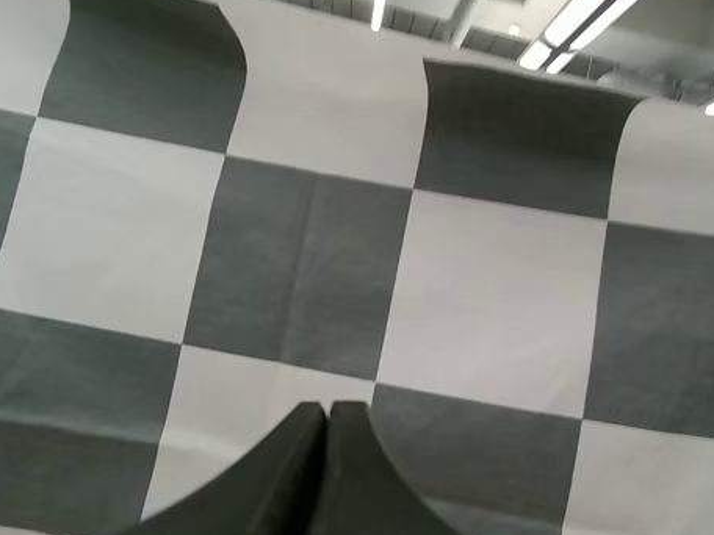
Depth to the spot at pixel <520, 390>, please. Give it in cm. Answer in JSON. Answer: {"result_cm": 44.9}
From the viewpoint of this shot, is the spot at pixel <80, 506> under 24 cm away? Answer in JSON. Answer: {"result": false}
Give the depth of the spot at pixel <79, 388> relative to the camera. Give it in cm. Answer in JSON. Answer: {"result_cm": 47.7}
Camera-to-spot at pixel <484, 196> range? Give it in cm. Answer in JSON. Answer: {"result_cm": 48.2}
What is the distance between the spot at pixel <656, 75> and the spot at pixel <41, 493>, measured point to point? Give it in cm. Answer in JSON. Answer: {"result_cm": 488.7}
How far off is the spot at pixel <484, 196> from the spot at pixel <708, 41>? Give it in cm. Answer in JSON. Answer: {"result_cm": 429.1}
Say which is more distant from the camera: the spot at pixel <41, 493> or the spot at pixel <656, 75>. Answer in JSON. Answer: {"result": "spot at pixel <656, 75>"}
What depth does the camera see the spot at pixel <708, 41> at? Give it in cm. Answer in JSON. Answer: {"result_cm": 384.3}
